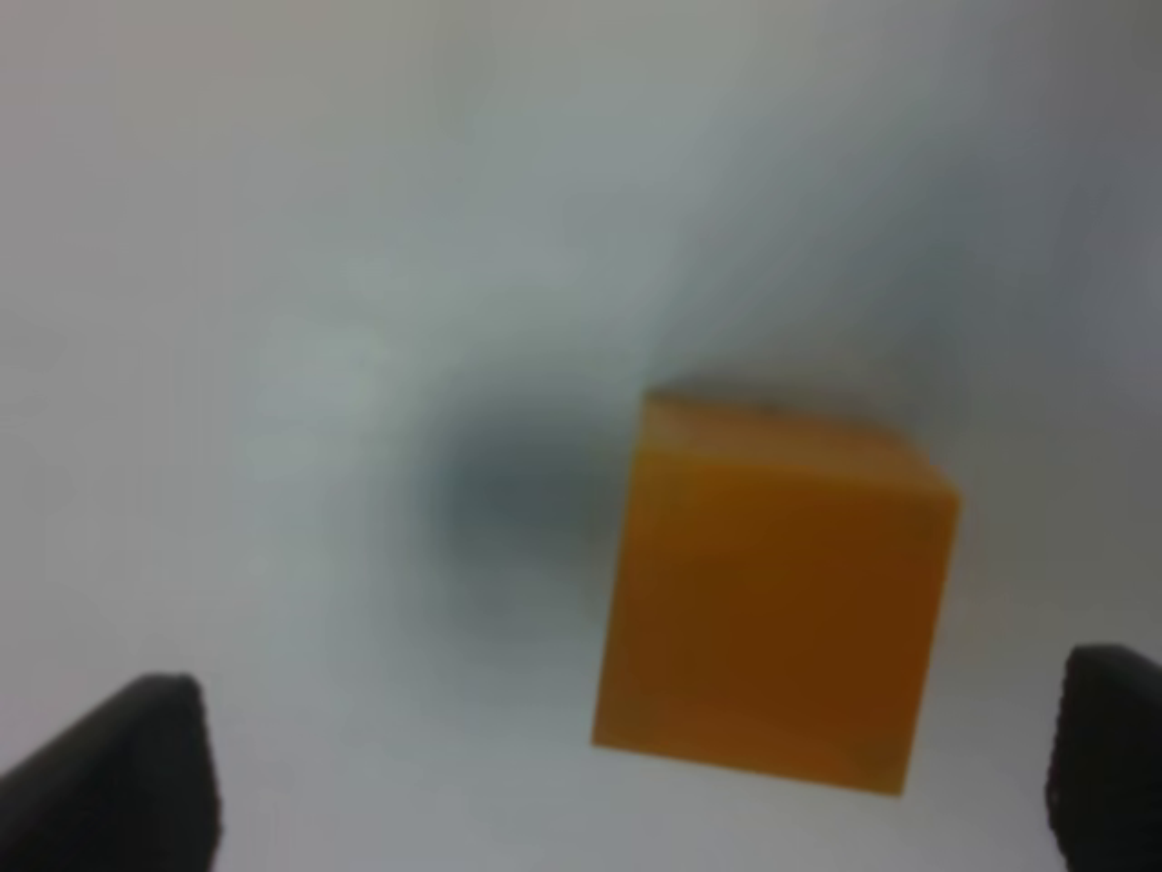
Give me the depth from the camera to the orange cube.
5.1 in
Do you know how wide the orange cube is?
1.5 in
